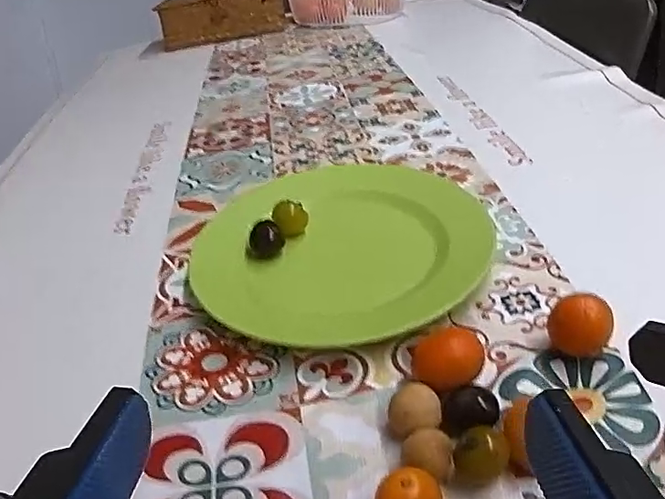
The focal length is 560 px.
For the olive-green fruit at (481, 454), the stationary target, which direction must the round lime-green plate at (370, 283) be moved horizontally in the image?
right

Going by the photo, to move the round lime-green plate at (370, 283) to where the woven rectangular basket at (219, 16) is, would you go right or left?
left

Relative to the woven rectangular basket at (219, 16), which way is the dark plum in the photo: right or left?
right

Is the round orange at (449, 358) too wide to grasp if the fingers open to 20mm? True or false?
true

Take the dark plum as the reference point: in the frame, is the small green round fruit at (291, 217) up or down from it?
up

To reach the small green round fruit at (291, 217), does the round orange at (449, 358) need to go left or right, judging by the image?
left

If the robot picked up the small green round fruit at (291, 217) and carried it to the woven rectangular basket at (219, 16), would that object end up farther from the camera or closer to it than where it started?
farther

